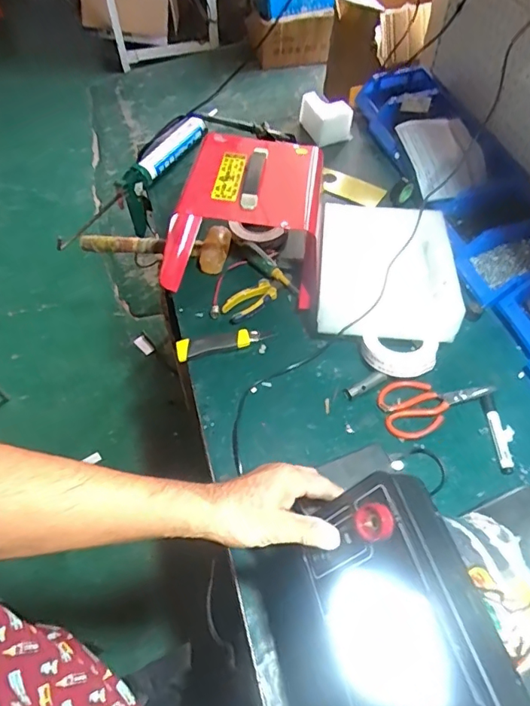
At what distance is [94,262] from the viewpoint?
1.939 meters

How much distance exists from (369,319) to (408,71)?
30.76 inches

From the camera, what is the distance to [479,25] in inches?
40.62

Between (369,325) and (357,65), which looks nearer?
(369,325)

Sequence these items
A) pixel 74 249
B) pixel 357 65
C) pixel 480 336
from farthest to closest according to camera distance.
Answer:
pixel 74 249 > pixel 357 65 > pixel 480 336

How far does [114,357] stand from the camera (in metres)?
1.717

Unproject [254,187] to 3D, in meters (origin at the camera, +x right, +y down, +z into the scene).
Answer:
(-0.018, -0.279, 0.852)

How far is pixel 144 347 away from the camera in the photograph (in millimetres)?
1740

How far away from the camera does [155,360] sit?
1.687 meters

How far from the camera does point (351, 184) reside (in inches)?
45.55

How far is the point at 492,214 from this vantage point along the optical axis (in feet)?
3.267

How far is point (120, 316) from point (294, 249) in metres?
1.000

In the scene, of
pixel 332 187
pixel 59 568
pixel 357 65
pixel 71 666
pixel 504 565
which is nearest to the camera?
pixel 71 666

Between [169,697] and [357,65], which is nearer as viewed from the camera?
[169,697]

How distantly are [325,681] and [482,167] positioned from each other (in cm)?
98.6

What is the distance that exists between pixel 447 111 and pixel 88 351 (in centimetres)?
128.8

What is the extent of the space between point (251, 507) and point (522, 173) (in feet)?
3.002

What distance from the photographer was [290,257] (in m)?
1.008

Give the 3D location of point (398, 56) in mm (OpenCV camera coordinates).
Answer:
(366, -811, 1387)

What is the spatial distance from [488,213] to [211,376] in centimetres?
63.5

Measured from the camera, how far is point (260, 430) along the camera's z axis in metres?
0.799

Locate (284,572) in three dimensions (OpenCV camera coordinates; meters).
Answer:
(0.025, 0.289, 0.667)
